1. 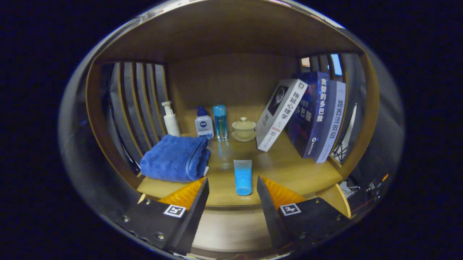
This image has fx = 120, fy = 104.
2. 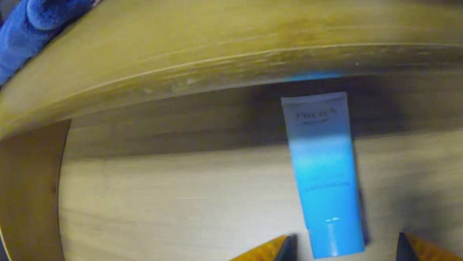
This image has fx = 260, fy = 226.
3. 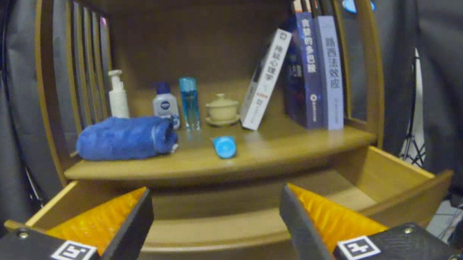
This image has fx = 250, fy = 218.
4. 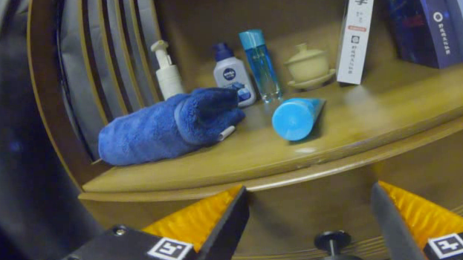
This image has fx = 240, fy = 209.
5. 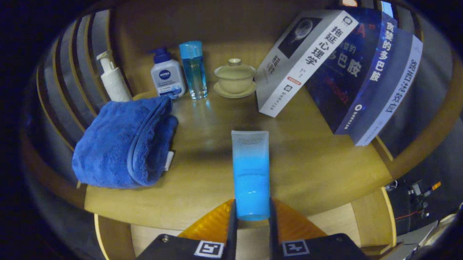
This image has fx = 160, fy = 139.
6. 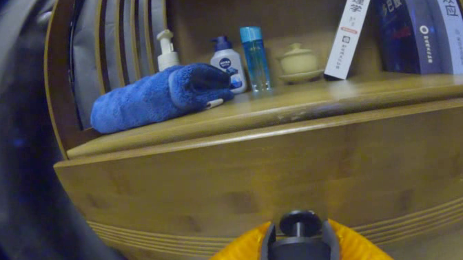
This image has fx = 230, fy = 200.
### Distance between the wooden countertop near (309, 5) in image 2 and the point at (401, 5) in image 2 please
1.2 inches

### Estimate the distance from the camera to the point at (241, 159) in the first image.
12.5 inches

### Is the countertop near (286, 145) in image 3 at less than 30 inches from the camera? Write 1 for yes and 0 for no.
1

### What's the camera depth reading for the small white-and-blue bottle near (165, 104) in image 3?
23.2 inches

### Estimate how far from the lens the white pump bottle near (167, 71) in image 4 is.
17.1 inches

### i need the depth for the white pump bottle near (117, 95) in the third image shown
21.2 inches

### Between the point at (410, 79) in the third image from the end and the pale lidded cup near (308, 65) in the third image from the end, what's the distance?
6.7 inches

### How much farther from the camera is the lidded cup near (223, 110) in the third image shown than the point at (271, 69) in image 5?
12.2 inches

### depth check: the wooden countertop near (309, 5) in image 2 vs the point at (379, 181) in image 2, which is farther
the point at (379, 181) in image 2

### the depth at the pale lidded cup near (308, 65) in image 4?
13.8 inches

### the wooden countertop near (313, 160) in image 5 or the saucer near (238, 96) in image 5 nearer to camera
the wooden countertop

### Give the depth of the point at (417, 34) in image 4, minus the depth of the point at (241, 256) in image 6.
4.9 inches

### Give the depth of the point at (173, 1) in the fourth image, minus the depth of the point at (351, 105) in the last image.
13.9 inches

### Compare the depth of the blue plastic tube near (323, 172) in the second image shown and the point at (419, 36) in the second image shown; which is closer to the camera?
the point at (419, 36) in the second image shown

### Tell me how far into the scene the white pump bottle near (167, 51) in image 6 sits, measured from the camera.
16.8 inches

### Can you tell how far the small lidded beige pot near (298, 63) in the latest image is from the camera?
14.1 inches

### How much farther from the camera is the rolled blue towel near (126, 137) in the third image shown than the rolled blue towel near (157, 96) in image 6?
5.9 inches

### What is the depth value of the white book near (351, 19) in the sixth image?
10.0 inches

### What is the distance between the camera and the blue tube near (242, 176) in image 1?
8.8 inches

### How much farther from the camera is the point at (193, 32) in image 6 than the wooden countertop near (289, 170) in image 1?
9.3 inches

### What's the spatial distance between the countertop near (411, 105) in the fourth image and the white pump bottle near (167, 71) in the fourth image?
15.8 inches

